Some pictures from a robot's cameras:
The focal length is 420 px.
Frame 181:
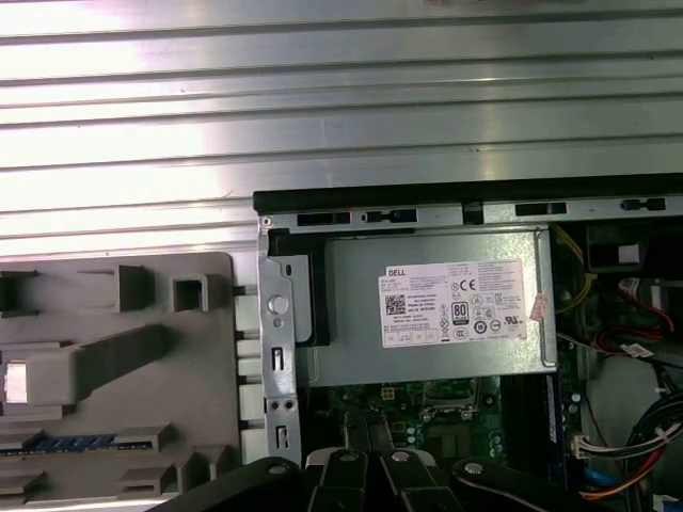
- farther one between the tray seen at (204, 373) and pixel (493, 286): the tray seen at (204, 373)
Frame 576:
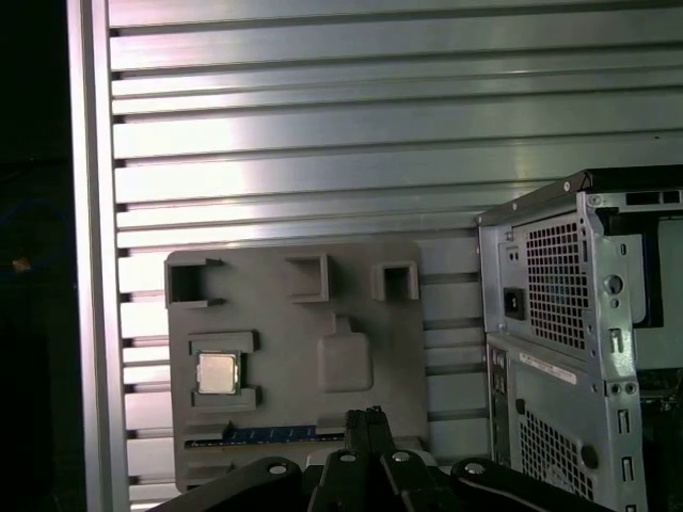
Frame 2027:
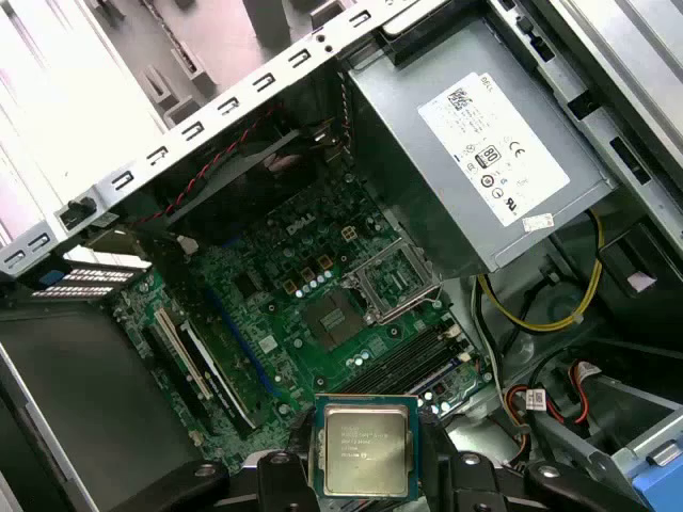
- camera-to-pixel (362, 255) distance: 36.5 centimetres
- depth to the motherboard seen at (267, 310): 36.3 centimetres
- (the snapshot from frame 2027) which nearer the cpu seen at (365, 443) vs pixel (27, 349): the cpu seen at (365, 443)
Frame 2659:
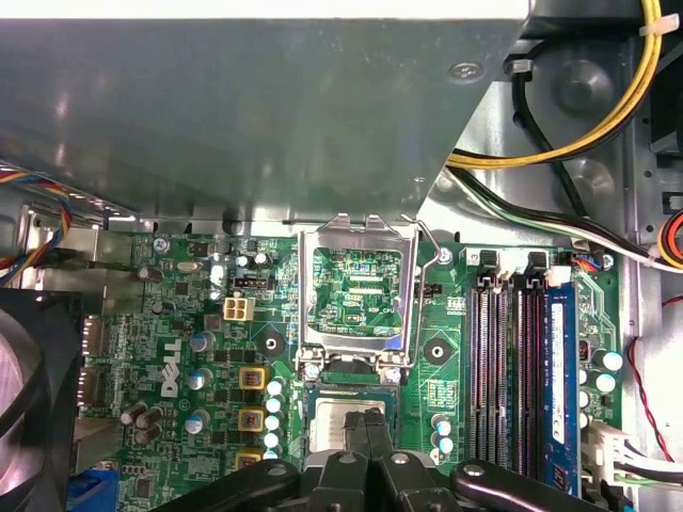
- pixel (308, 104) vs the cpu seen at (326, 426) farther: the cpu seen at (326, 426)
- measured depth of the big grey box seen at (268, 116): 9.0 centimetres
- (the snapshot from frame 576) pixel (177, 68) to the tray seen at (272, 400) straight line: 30.8 centimetres
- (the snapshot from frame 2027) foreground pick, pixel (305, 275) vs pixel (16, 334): pixel (16, 334)
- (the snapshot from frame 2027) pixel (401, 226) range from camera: 35.3 centimetres
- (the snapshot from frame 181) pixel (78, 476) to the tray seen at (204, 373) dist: 13.9 centimetres
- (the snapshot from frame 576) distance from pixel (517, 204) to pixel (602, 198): 8.0 centimetres
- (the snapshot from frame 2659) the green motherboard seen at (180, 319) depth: 19.8 centimetres
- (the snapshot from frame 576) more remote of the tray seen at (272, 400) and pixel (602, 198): the tray seen at (272, 400)
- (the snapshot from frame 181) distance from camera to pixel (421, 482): 9.8 centimetres
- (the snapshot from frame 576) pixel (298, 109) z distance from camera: 37.7 centimetres
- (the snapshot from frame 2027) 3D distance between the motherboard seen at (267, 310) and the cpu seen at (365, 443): 22.8 centimetres
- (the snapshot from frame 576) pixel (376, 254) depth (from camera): 36.9 centimetres
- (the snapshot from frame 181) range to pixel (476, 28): 39.2 centimetres
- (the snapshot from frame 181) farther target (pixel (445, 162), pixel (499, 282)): pixel (445, 162)
